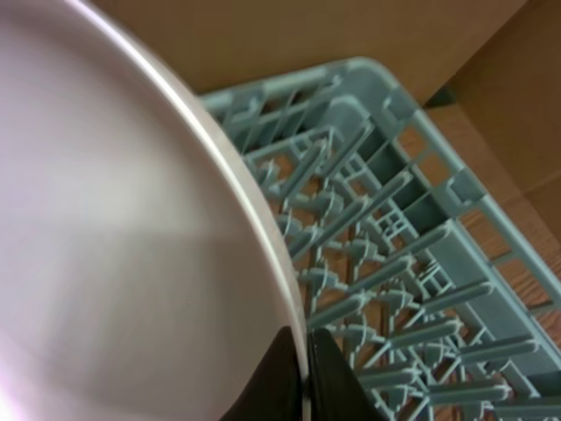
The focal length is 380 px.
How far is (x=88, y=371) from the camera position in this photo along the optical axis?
5.64 inches

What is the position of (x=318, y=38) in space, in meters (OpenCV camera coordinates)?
(0.030, -0.132, 0.288)

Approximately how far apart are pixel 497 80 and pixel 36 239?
543 millimetres

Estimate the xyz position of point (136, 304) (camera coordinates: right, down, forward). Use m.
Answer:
(-0.050, 0.033, 0.134)

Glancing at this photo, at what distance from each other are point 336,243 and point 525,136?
1.102 feet

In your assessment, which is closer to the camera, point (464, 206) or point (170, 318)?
point (170, 318)

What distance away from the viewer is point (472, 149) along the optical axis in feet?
1.681

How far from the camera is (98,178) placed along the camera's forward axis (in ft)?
0.403

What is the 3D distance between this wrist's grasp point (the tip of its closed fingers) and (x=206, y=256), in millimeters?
44

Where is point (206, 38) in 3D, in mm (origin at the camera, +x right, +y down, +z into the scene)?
(-45, -107, 236)

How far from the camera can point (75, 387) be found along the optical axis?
5.72 inches

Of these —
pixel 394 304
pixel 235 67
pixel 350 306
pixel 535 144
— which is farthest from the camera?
pixel 535 144

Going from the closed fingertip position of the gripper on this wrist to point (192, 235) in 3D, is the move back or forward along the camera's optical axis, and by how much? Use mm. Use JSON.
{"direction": "forward", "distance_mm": 26}

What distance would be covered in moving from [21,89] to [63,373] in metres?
0.101

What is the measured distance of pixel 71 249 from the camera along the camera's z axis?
13.3cm

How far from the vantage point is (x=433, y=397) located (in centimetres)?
29.9

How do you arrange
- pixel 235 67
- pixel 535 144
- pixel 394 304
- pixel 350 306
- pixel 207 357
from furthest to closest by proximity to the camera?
pixel 535 144
pixel 394 304
pixel 235 67
pixel 350 306
pixel 207 357

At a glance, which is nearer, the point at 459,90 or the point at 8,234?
the point at 8,234

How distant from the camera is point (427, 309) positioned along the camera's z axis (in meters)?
0.336

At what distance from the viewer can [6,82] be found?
0.368ft

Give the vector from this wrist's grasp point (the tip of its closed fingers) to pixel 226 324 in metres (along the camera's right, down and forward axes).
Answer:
(-0.023, 0.002, 0.027)

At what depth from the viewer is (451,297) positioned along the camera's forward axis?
12.71 inches

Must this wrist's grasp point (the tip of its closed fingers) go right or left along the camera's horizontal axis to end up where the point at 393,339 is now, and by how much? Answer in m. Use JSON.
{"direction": "right", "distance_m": 0.088}

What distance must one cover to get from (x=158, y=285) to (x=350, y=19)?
0.251 meters

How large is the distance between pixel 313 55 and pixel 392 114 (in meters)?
0.095

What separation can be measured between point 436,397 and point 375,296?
9.2cm
